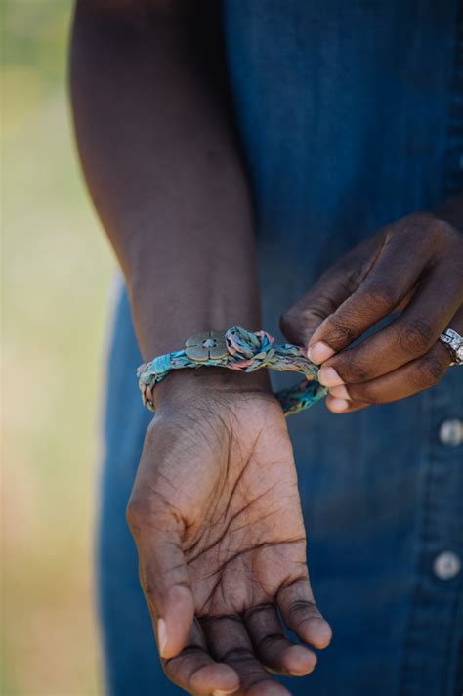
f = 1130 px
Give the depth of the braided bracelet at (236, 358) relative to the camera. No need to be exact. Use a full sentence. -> The braided bracelet at (236, 358) is at a depth of 21 inches.
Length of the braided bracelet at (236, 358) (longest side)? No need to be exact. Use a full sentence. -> End to end, the braided bracelet at (236, 358) spans about 3 inches.
